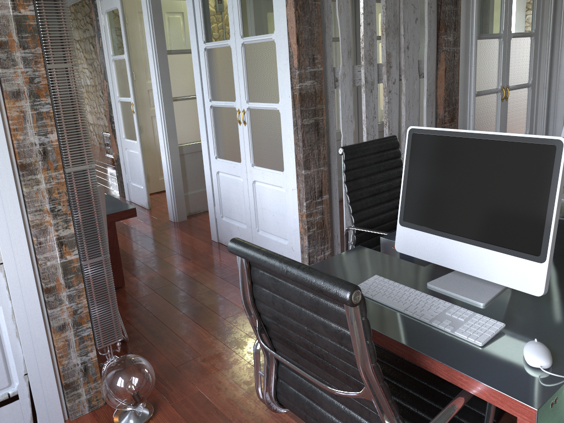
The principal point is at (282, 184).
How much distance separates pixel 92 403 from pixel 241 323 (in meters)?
0.91

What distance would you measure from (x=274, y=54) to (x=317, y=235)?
1.17 meters

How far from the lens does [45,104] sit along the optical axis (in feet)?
6.10

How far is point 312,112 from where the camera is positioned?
8.46ft

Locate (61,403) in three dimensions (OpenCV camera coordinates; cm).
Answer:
(-95, 95, 210)

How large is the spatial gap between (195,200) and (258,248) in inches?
152

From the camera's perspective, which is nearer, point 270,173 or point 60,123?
point 60,123

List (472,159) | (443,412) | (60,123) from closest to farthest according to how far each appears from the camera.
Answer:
(443,412) < (472,159) < (60,123)

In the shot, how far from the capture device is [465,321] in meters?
1.30

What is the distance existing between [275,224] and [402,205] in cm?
189

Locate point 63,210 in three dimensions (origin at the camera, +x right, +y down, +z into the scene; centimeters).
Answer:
(-88, 10, 196)

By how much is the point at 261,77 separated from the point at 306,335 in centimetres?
232

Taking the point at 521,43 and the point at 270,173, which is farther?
the point at 521,43

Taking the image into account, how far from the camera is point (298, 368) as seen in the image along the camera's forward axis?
114 centimetres

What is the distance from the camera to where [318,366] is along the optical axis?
1.21 metres

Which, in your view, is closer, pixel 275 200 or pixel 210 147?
pixel 275 200

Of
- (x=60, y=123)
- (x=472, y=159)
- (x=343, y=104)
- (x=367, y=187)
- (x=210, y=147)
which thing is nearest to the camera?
(x=472, y=159)

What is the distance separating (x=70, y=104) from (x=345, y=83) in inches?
58.3

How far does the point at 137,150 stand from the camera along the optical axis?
5.12 m

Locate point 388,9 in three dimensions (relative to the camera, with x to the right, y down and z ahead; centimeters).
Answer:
(63, -104, 289)

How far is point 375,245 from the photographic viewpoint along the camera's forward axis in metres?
2.47

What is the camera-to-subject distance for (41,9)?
70.6 inches

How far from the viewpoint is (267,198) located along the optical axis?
343 centimetres
